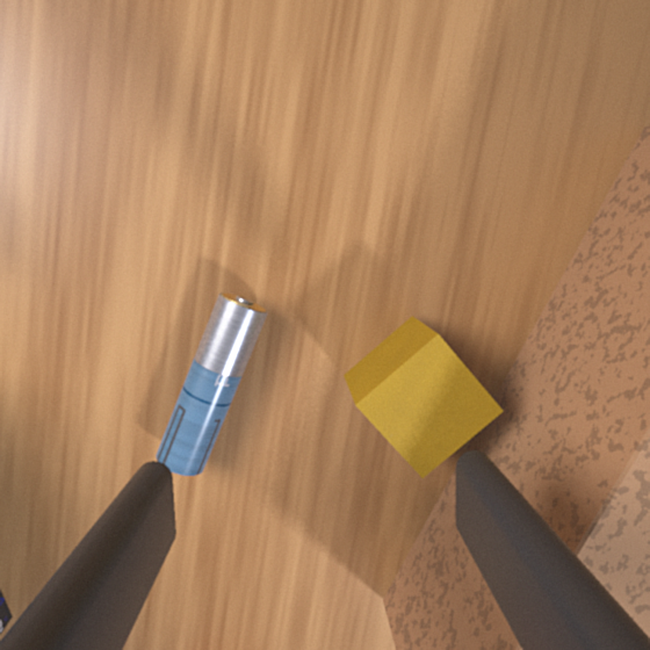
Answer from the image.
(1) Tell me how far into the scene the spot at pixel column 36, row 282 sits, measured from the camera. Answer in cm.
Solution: 19.1 centimeters.
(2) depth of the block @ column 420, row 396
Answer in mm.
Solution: 173 millimeters.
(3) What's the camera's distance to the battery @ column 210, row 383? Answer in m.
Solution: 0.184 meters.
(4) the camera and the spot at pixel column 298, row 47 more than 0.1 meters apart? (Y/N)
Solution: Y.
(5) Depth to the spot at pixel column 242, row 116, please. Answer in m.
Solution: 0.186 meters.
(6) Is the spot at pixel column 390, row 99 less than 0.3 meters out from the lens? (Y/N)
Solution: Y.
